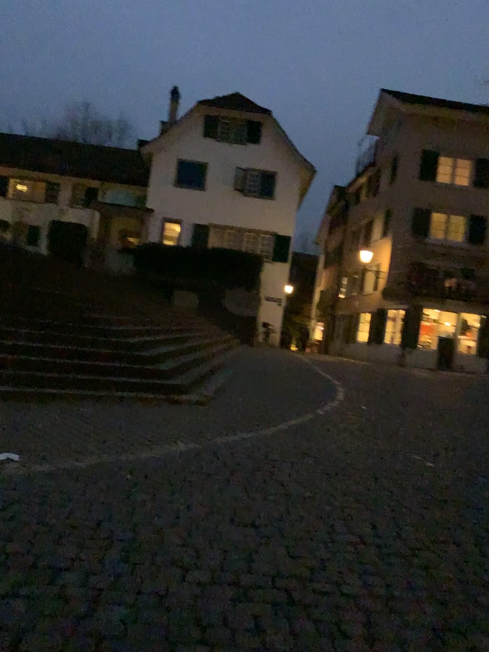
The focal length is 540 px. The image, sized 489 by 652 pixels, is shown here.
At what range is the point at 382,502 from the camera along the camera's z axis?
4160 mm

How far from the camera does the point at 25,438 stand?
4.81 m

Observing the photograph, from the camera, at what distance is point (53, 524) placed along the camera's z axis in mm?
3070

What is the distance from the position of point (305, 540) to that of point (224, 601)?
94 centimetres

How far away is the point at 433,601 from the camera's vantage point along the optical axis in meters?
2.67

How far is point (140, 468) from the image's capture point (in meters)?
4.39

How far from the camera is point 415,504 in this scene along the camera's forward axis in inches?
164

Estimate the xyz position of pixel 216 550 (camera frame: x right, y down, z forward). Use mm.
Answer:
(-149, 1271, 2975)

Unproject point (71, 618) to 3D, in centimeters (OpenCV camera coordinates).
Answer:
(-69, 120, 217)

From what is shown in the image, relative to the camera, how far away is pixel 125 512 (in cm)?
340

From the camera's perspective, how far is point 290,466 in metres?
4.90

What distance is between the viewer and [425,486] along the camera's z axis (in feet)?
15.2

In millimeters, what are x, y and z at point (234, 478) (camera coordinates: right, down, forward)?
(-75, 1294, 4379)

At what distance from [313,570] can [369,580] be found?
0.95 ft
